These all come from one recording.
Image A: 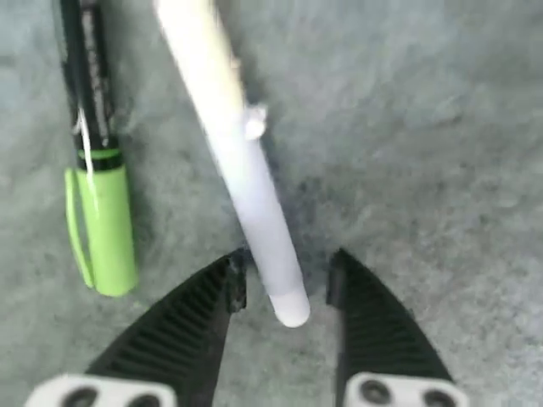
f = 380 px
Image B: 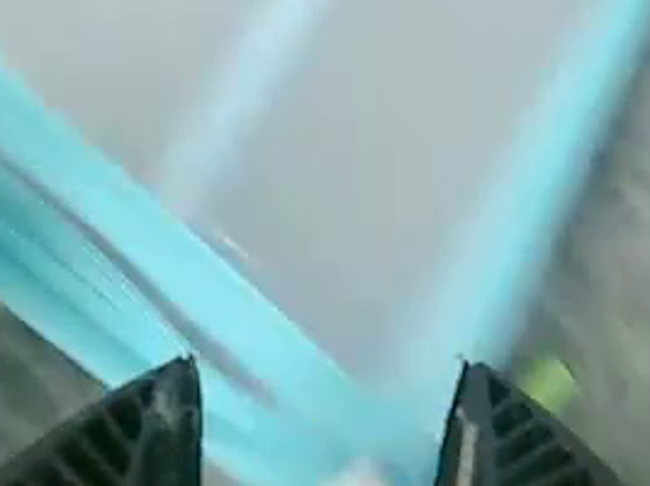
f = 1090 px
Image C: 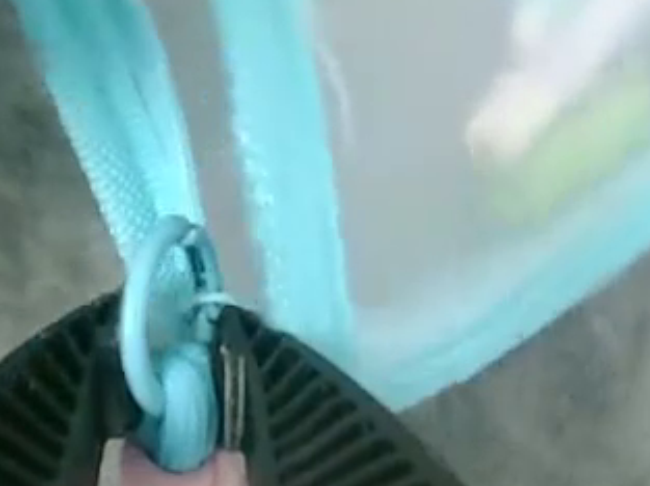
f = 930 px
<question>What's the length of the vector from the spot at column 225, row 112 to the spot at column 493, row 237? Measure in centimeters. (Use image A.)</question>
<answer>That's roughly 9.0 centimetres.</answer>
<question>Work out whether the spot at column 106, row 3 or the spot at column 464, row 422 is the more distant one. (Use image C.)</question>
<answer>The spot at column 464, row 422 is more distant.</answer>
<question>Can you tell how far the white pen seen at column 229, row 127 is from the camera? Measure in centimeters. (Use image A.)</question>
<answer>9.7 centimetres, roughly.</answer>
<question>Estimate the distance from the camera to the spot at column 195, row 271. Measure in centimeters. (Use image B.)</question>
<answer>Roughly 18.4 centimetres.</answer>
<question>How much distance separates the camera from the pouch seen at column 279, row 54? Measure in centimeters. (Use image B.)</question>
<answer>Roughly 28.2 centimetres.</answer>
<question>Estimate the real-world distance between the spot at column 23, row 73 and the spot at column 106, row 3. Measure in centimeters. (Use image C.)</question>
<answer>The distance is about 5.2 centimetres.</answer>
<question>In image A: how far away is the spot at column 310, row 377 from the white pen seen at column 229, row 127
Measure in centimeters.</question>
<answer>My estimate is 10.0 centimetres.</answer>
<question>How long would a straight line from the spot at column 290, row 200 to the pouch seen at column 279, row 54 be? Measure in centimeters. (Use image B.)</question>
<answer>Roughly 3.9 centimetres.</answer>
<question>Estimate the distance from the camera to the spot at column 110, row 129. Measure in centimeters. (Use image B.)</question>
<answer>Somewhere near 27.0 centimetres.</answer>
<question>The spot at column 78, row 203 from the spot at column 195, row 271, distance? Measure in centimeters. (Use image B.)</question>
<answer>Looks like 2.2 centimetres.</answer>
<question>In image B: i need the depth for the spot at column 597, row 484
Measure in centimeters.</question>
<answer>10.7 centimetres or so.</answer>
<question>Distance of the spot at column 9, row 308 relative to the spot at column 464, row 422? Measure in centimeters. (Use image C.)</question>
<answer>I'd say 10.2 centimetres.</answer>
